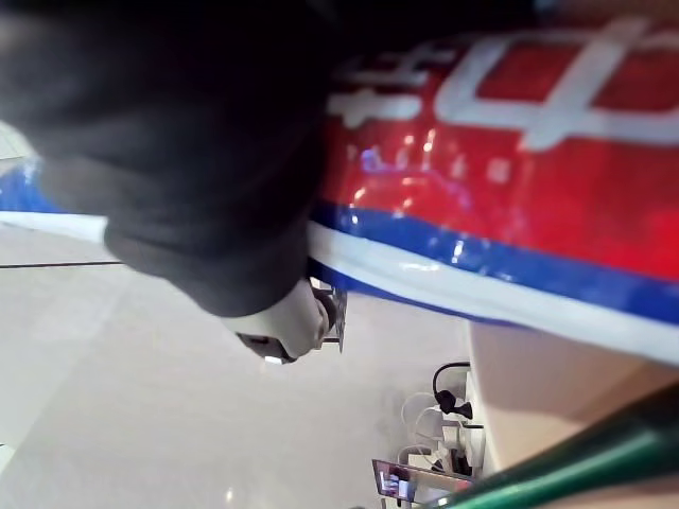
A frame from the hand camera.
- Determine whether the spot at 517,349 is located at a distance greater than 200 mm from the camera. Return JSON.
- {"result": false}
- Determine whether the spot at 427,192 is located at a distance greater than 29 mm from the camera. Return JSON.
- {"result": true}
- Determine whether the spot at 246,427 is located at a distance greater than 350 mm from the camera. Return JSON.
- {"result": true}
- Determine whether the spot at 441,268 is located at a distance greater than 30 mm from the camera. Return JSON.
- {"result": true}
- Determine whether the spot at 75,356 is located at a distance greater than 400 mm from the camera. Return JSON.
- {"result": true}
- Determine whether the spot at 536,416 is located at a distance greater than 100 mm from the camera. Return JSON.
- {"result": false}
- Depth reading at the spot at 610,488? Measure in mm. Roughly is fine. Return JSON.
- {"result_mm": 60}
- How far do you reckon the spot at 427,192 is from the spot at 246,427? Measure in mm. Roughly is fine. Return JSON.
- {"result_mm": 931}
